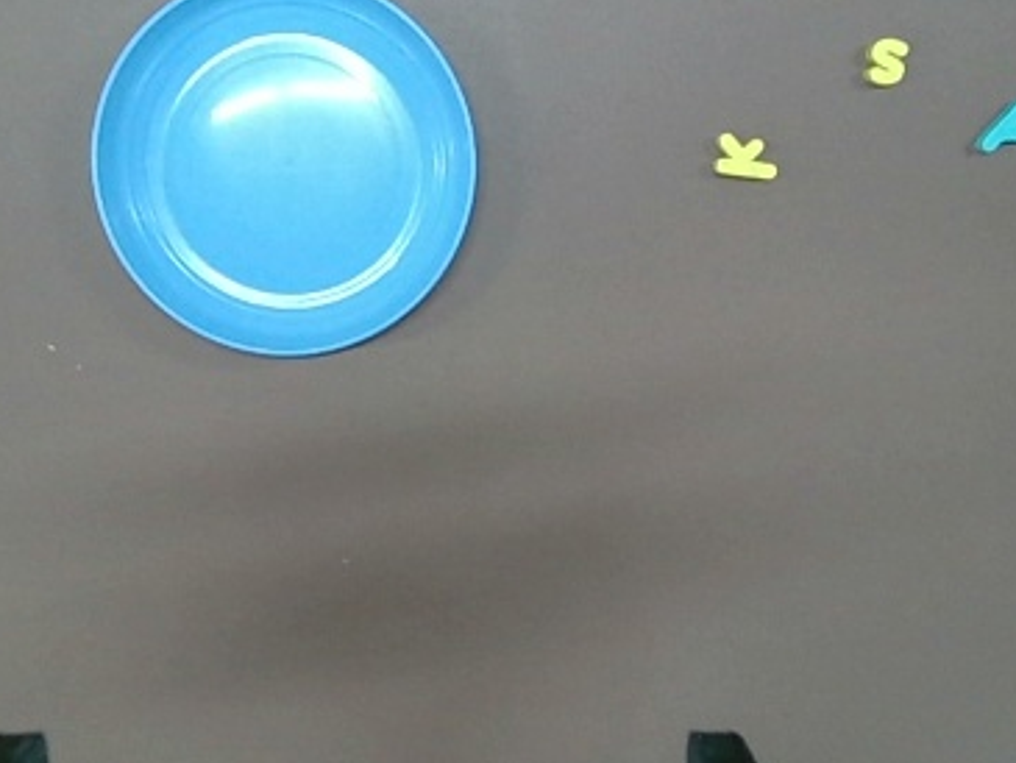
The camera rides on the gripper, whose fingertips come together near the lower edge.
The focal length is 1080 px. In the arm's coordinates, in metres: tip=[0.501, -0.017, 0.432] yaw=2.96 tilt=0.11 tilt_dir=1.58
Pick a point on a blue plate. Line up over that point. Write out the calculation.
Blue plate: at (285, 135)
Where the gripper would land: (403, 314)
Gap right in the picture ≈ -0.060 m
Gap up in the picture ≈ 0.095 m
Picture right, in the arm's axes = (cos(yaw), sin(yaw)) = (cos(2.96), sin(2.96)) = (-0.984, 0.181)
Picture up, in the arm's axes = (-sin(yaw), cos(yaw)) = (-0.181, -0.984)
Move = gap right * picture right + gap up * picture up = -0.060 * (-0.984, 0.181) + 0.095 * (-0.181, -0.984) = (0.042, -0.104) m
New position = tip + move = (0.501, -0.017) + (0.042, -0.104) = (0.543, -0.121) m
Distance to move = sqrt(0.042^2 + (-0.104)^2) = 0.112 m
Already lined up (within 0.02 m)? 0.112 >= 0.02, so no
